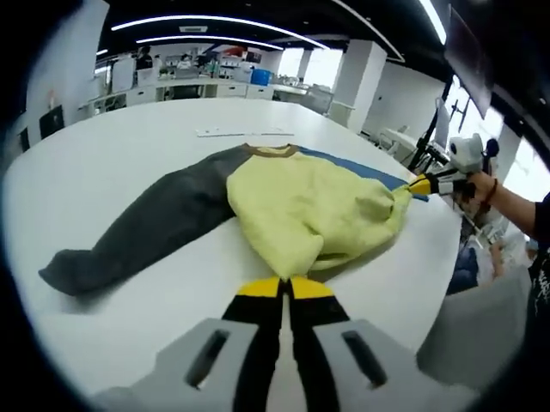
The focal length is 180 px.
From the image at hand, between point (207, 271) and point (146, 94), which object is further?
point (146, 94)

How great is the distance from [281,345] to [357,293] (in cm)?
10.7

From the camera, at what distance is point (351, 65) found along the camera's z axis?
3316mm

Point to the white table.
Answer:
(111, 154)

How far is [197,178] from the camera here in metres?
0.27

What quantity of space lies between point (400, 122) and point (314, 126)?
4.66 m

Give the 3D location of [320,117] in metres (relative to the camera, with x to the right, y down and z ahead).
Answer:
(0.212, -0.479, 0.934)

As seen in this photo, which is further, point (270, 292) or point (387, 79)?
point (387, 79)

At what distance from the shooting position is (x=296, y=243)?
0.486 feet

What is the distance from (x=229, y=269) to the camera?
0.569 feet

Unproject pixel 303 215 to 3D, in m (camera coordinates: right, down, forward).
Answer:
(0.021, 0.014, 0.181)

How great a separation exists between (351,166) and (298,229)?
1.158ft

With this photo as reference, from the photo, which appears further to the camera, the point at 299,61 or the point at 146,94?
the point at 299,61

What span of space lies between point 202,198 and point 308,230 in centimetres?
15.4

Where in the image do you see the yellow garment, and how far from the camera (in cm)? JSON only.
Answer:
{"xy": [313, 210], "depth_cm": 18.8}

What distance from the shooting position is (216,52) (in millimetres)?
3940

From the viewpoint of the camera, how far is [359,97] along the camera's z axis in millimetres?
3565

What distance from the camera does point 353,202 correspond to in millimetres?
213

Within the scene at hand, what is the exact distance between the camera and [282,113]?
777mm
